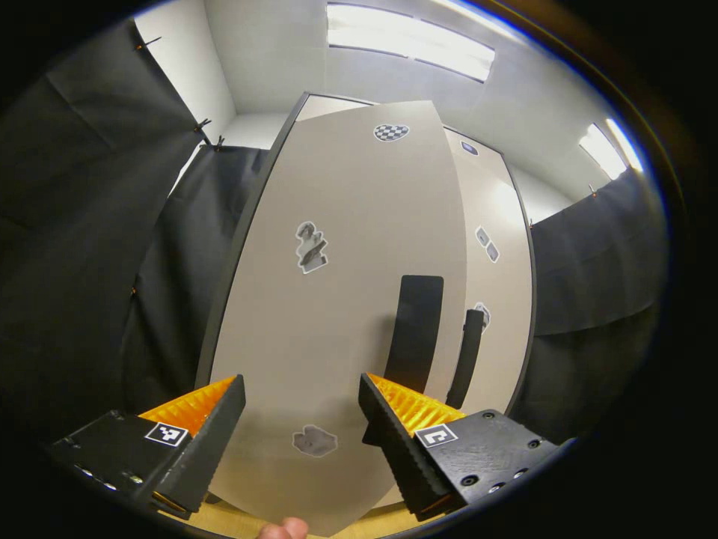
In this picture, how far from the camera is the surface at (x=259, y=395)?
6.6 inches.
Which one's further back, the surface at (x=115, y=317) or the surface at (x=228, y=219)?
The surface at (x=228, y=219).
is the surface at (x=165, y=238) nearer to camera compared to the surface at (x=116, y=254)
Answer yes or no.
No.
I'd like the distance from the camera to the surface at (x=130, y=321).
16.7 inches.
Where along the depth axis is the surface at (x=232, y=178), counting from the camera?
27.5 inches.
